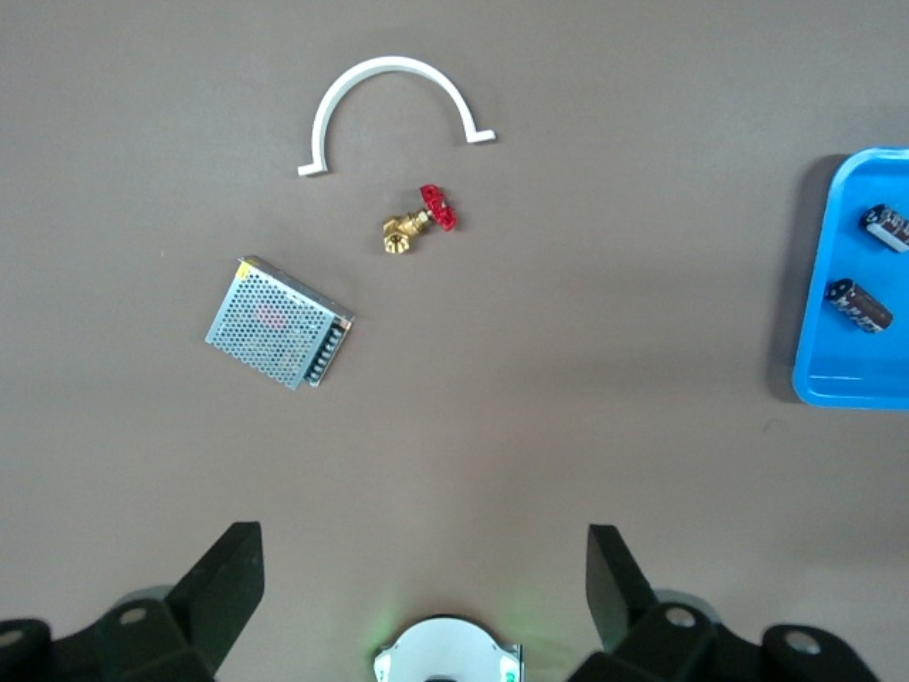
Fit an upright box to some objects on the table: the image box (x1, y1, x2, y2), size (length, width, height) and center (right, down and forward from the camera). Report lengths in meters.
1. brass valve: [383, 185, 457, 254]; [0.076, 0.046, 0.046]; [-0.040, -0.122, 0.561] m
2. metal power supply: [206, 256, 355, 389]; [0.128, 0.110, 0.038]; [-0.185, -0.018, 0.597] m

